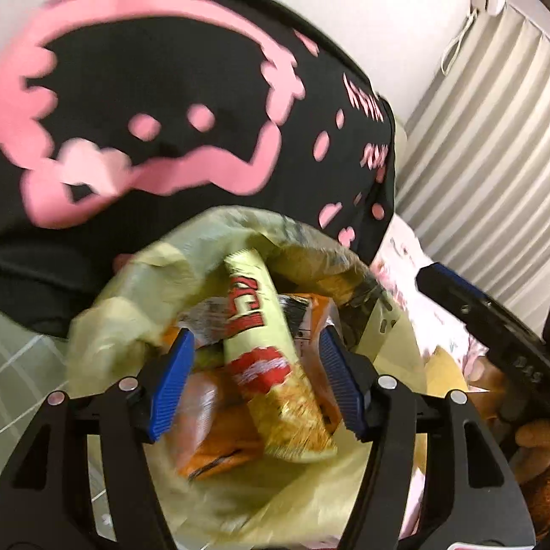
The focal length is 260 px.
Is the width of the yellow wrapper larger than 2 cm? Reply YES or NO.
YES
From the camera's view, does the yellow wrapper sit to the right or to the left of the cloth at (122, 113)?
right
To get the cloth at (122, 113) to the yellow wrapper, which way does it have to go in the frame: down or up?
down
